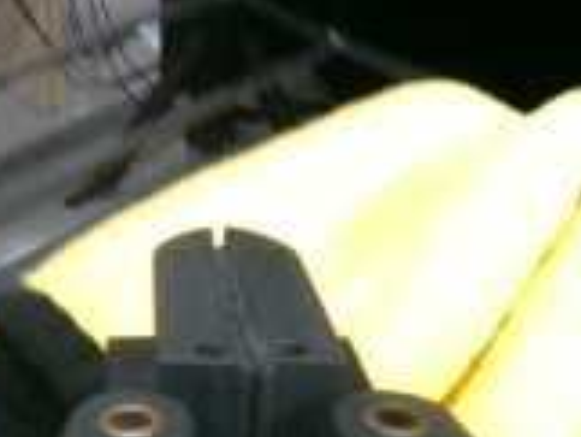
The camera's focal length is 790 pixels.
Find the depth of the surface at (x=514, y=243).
Estimated at 14.7 cm.
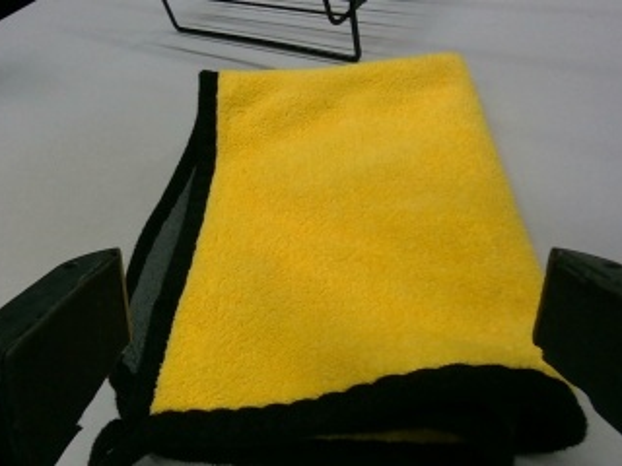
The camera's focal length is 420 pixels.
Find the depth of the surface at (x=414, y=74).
Estimated at 24.6 cm.
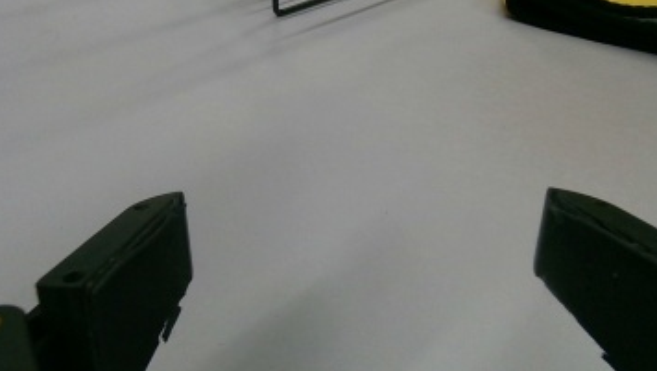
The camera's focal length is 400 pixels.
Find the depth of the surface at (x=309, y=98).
Estimated at 22.7 cm.
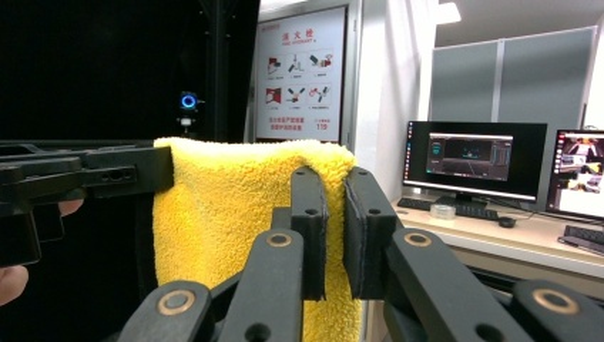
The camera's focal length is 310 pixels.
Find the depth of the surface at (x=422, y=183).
Estimated at 168.0 cm.
